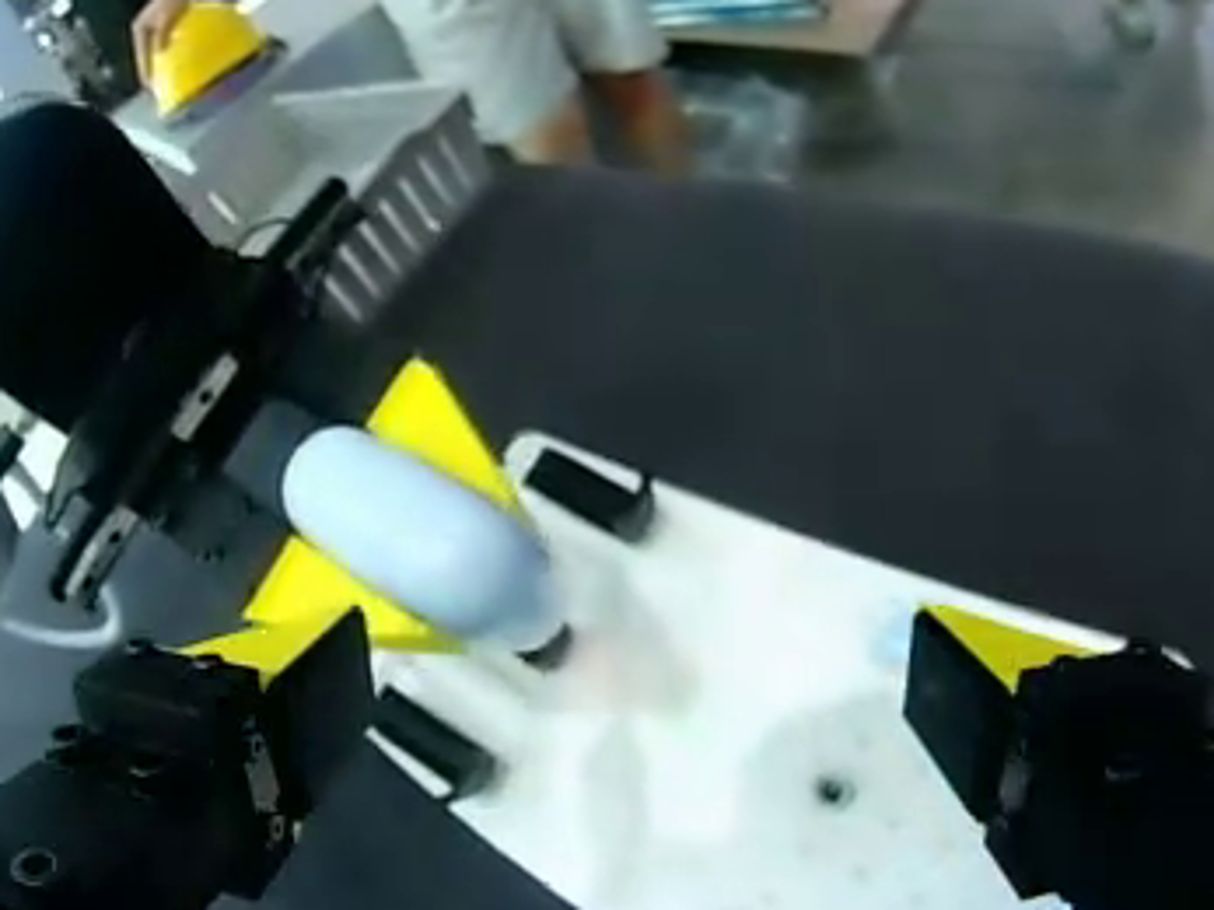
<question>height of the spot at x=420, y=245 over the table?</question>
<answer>Its height is 0.0 inches.</answer>
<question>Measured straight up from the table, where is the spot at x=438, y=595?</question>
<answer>It's 6.5 inches up.</answer>
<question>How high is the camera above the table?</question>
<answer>It's 10.1 inches up.</answer>
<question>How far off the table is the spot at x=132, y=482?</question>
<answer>It's 6.9 inches up.</answer>
